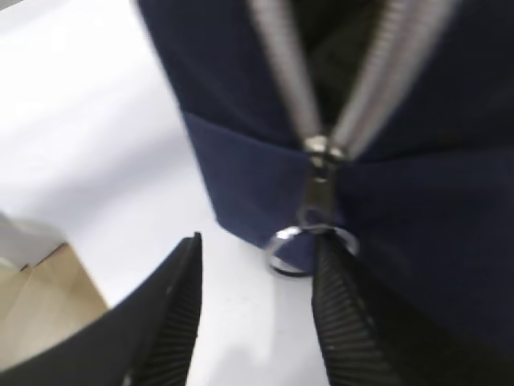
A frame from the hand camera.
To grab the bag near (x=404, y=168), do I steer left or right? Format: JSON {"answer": "right"}
